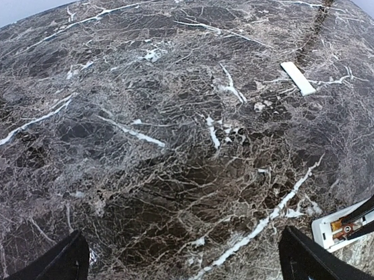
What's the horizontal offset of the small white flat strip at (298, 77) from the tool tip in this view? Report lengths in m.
right: 0.166

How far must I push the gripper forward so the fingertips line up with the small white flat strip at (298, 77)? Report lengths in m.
0.237

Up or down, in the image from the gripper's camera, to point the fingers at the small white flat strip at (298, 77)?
up

